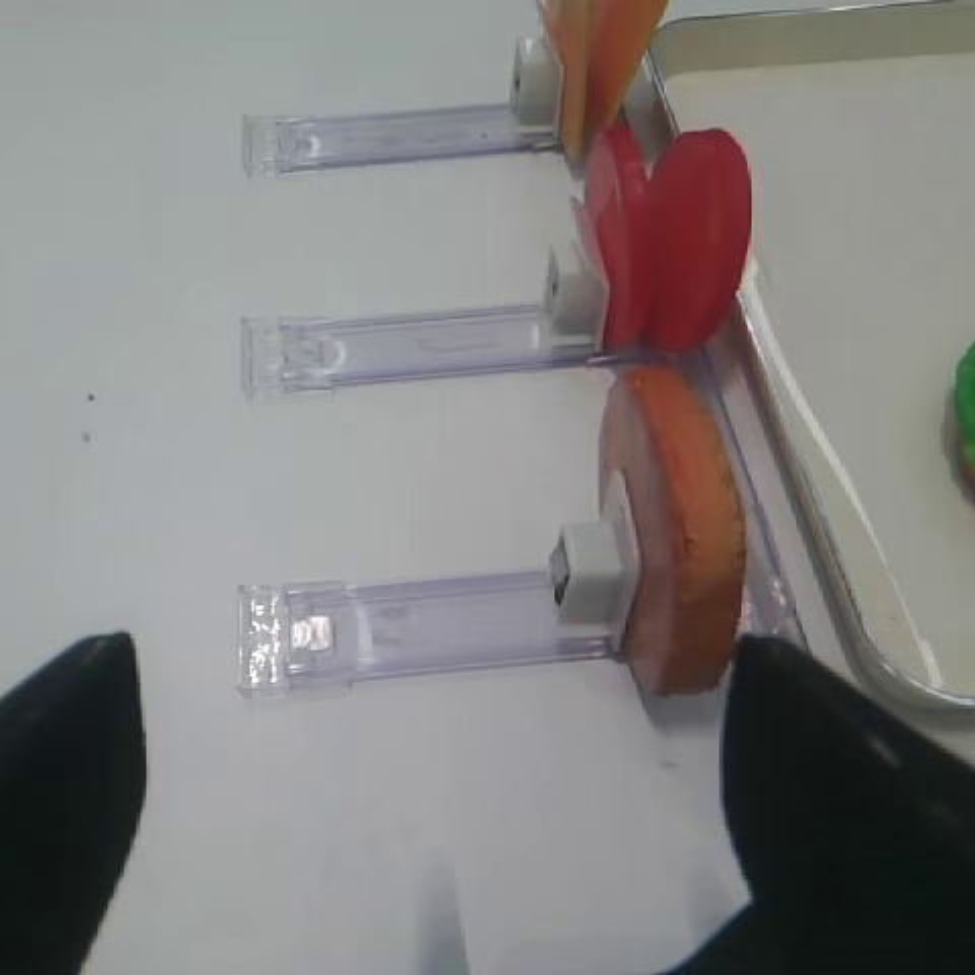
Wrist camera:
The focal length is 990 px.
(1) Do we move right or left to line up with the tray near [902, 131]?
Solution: right
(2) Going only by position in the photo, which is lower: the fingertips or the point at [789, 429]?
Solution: the fingertips
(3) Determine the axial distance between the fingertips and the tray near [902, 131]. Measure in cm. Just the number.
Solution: 35.4
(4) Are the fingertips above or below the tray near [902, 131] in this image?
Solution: below
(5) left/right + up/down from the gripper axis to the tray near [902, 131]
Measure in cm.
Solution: right 21.2 and up 3.6
